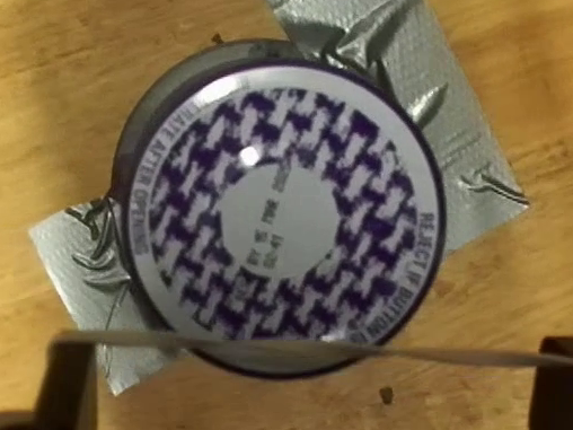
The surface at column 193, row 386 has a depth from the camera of 0.30 m.
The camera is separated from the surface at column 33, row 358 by 0.30 m.
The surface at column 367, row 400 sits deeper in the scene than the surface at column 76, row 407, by 0.19 m.
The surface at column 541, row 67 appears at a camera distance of 0.30 m.
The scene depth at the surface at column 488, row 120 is 0.30 m.
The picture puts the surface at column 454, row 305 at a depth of 0.31 m.
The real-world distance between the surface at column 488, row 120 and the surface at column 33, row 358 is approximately 0.19 m.
